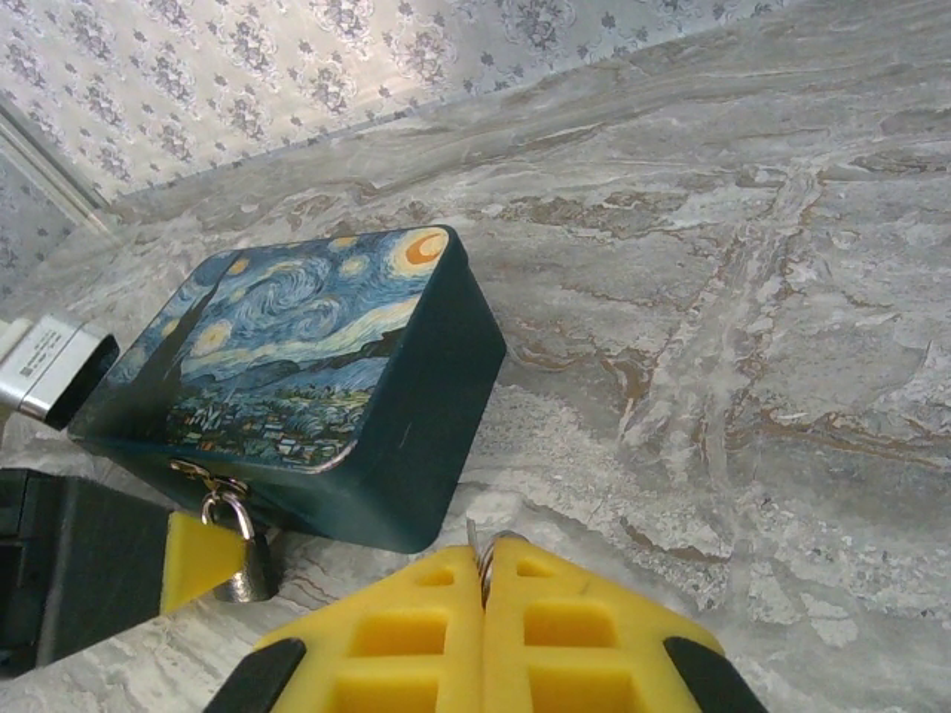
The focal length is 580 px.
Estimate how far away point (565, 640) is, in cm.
7.3
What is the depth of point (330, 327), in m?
0.23
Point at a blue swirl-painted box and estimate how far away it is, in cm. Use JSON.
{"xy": [318, 372], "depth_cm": 21.6}
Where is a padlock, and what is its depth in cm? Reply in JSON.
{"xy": [256, 583], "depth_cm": 23.5}
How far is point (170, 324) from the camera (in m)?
0.28
